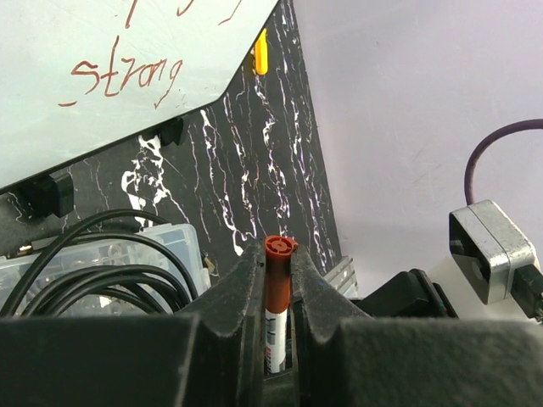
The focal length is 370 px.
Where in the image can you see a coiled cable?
(109, 283)

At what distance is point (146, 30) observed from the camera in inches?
8.96

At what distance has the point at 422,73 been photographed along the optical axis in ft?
2.35

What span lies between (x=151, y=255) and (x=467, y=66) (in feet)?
2.23

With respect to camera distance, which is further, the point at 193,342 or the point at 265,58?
the point at 265,58

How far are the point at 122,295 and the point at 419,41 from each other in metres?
0.72

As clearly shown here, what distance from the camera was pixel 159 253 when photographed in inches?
11.11

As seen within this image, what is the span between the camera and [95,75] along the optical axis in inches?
8.55

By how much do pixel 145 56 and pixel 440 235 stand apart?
66.8 cm

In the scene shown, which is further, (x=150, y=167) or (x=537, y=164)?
(x=537, y=164)

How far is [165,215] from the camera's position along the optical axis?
1.213 feet

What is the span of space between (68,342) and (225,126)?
46.8 centimetres

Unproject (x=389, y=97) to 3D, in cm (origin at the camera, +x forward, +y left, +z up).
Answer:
(75.3, -24.4, 22.1)

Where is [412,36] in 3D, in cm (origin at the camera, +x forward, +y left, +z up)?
(71.9, -28.2, 33.2)

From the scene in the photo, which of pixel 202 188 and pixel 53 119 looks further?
pixel 202 188

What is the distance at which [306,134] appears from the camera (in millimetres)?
738

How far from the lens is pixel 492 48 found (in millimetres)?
657

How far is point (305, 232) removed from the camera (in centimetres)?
65.7
